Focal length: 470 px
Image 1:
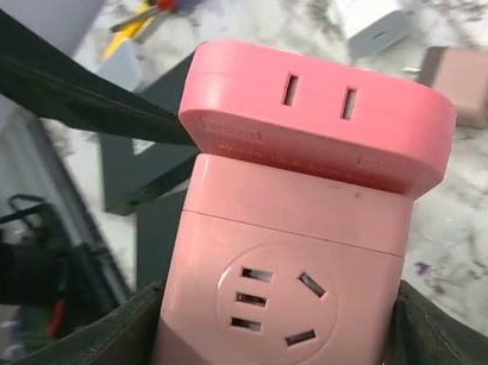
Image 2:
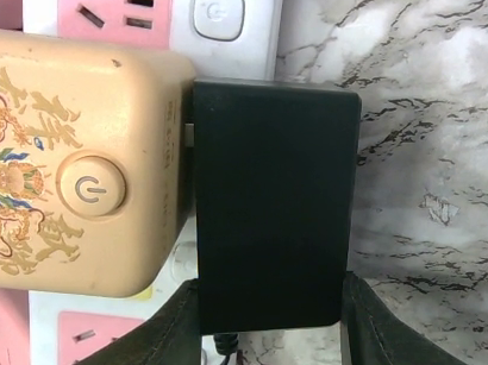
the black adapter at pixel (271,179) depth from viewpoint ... 12.2 cm
